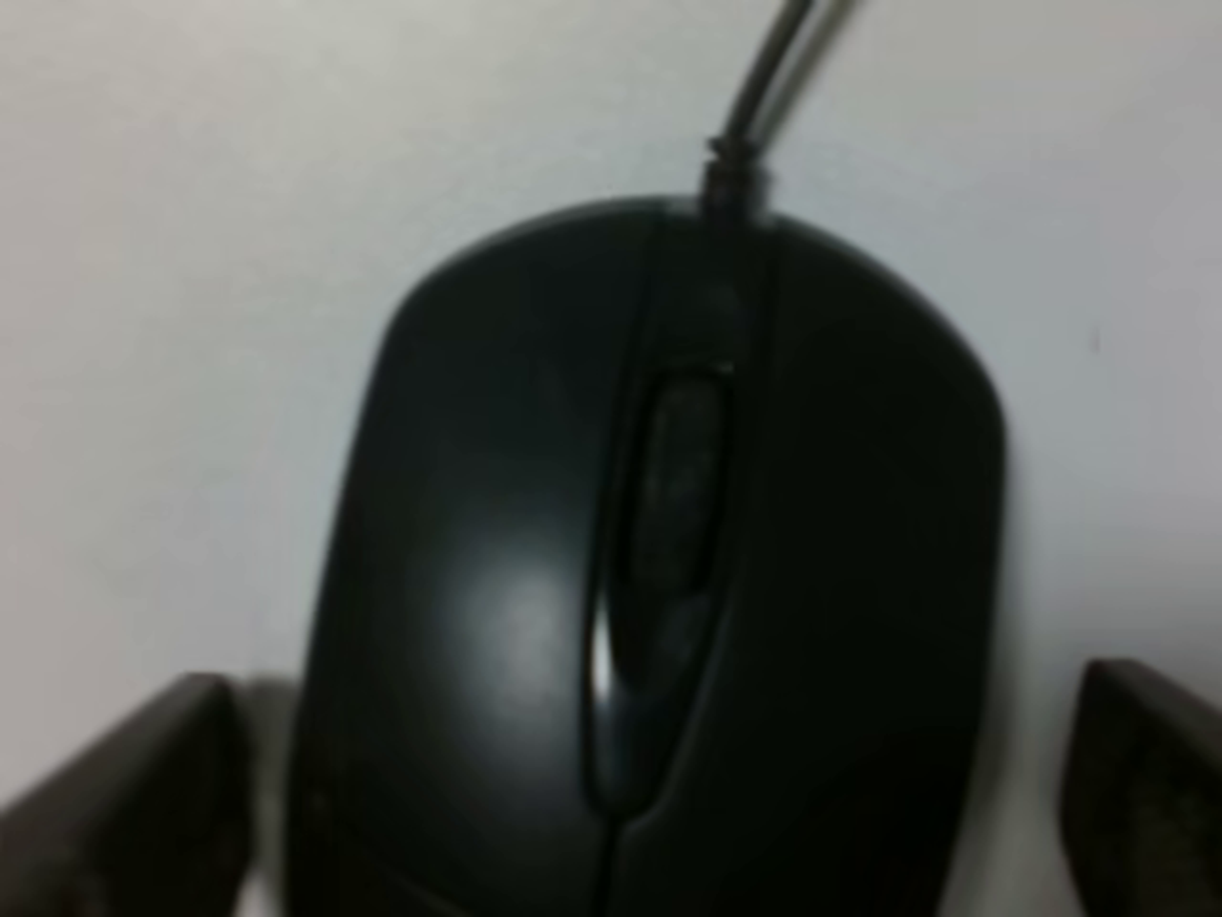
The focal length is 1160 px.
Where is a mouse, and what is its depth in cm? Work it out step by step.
Position in the image: (655, 616)
Edge pixels: (350, 458), (1003, 458)
Size in pixels = 1003 - 350 = 653 px
Actual size ≈ 5.7 cm
Distance from the camera = focal length · actual size / size in pixels = 1160 · 5.7 / 653 = 10.1 cm
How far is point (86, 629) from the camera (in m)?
0.12
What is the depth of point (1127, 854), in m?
0.10
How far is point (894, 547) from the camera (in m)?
0.10
